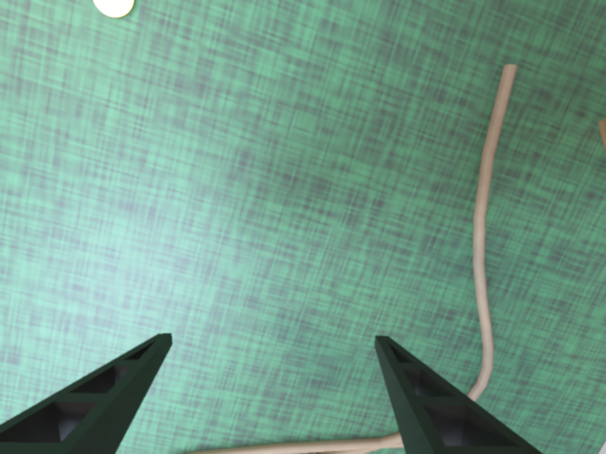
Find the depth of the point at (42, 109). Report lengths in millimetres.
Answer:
168 mm from the camera.
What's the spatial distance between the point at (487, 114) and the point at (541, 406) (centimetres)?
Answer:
Roughly 19.4 cm.
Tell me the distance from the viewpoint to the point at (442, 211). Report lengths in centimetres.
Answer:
Depth: 19.7 cm.
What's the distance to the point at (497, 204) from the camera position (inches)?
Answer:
Somewhere near 7.8 in.
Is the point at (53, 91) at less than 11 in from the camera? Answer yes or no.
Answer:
Yes
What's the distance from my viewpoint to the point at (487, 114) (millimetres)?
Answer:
Estimated at 186 mm.
